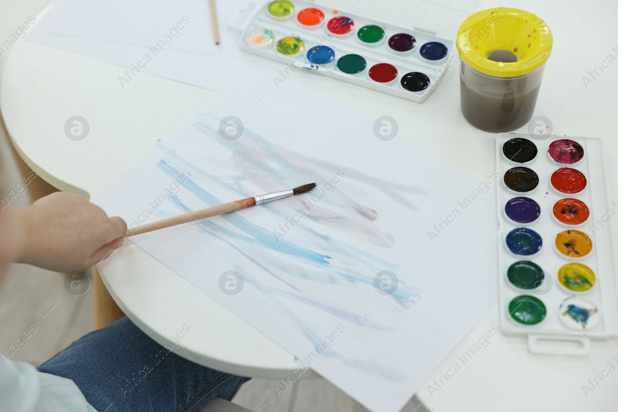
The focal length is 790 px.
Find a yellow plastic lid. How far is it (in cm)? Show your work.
Pixel: (505, 38)
Endpoints: (457, 39), (552, 42)
Span in the image = √((552 - 457)² + (42 - 39)²) = 95 px
True span ≈ 8.1 cm
Distance = focal length × true span / span in the image = 790 × 8.1 / 95 = 67.4 cm
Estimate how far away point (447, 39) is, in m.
0.752
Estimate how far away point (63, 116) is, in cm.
74.8
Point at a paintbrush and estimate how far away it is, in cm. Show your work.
Pixel: (217, 211)
Endpoints: (122, 234), (315, 185)
Span in the image = √((315 - 122)² + (234 - 185)²) = 199 px
True span ≈ 16.9 cm
Distance = focal length × true span / span in the image = 790 × 16.9 / 199 = 67.1 cm
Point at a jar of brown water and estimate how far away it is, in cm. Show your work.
Pixel: (501, 66)
Endpoints: (493, 131), (510, 9)
Span in the image = √((510 - 493)² + (131 - 9)²) = 123 px
True span ≈ 10.5 cm
Distance = focal length × true span / span in the image = 790 × 10.5 / 123 = 67.4 cm
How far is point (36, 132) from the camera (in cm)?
73.7
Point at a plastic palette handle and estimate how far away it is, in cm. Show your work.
Pixel: (557, 346)
Endpoints: (528, 343), (589, 346)
Span in the image = √((589 - 528)² + (346 - 343)²) = 61 px
True span ≈ 4.7 cm
Distance = focal length × true span / span in the image = 790 × 4.7 / 61 = 60.9 cm
